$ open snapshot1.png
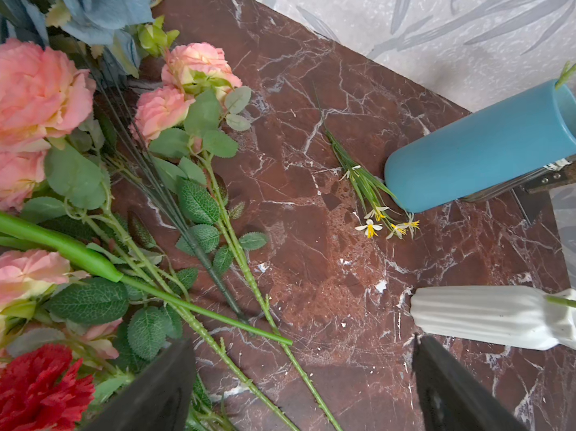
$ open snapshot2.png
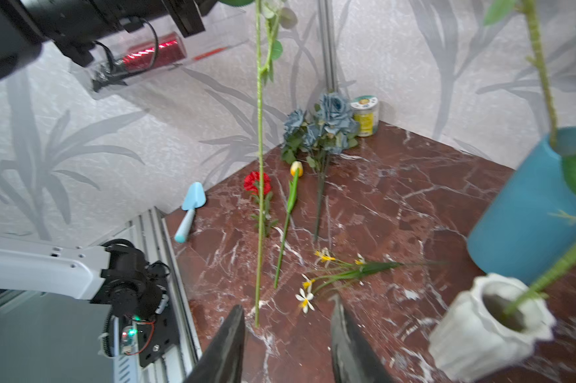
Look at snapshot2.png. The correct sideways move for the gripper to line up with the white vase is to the right.
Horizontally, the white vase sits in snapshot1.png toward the right.
